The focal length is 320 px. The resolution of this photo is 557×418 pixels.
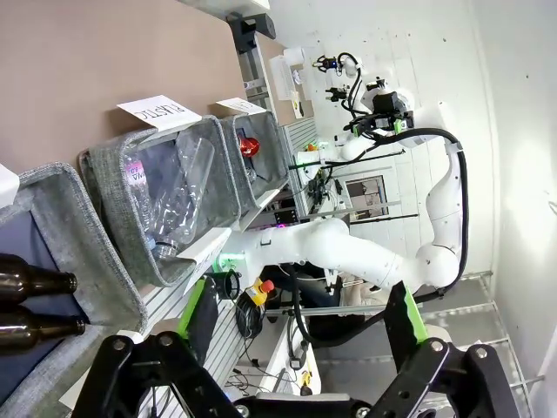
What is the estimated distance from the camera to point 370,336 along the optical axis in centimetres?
316.3

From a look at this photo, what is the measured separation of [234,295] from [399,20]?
3.19 meters

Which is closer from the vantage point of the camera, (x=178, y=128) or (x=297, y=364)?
(x=178, y=128)

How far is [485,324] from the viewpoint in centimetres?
272.4

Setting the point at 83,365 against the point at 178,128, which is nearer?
the point at 83,365

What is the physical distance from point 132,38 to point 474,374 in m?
0.68

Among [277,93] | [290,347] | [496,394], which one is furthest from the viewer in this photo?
[277,93]

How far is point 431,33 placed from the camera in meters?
2.63

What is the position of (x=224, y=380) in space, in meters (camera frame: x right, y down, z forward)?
(-0.171, 0.528, 0.896)

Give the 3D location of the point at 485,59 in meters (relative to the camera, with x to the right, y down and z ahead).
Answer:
(2.180, -1.626, 2.543)

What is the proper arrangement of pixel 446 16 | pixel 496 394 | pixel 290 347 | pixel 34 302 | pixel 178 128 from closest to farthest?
pixel 496 394, pixel 34 302, pixel 178 128, pixel 290 347, pixel 446 16

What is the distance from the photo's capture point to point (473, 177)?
303.8 centimetres

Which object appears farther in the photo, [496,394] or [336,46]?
[336,46]

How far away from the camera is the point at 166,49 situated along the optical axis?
0.61 metres

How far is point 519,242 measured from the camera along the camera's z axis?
2.46m

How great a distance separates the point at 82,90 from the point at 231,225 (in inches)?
15.06

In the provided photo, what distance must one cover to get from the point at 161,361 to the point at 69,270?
1.140 feet

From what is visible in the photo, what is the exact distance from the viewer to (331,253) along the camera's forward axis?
0.83 m

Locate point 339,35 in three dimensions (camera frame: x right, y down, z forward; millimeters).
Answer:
(641, -1877, 2919)

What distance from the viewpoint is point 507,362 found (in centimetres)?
215.4

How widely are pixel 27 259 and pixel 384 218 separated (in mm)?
2848

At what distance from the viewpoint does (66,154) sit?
373 millimetres

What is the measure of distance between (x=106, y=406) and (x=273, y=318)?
1225mm
